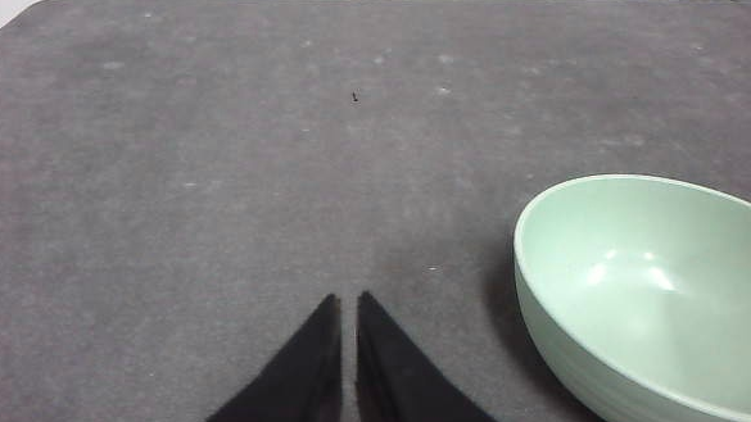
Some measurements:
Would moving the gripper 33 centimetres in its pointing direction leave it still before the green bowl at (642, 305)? No.
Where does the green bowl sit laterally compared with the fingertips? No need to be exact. Right 14 centimetres.
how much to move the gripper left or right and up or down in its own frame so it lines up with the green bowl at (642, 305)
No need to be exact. Right 14 centimetres, down 9 centimetres.
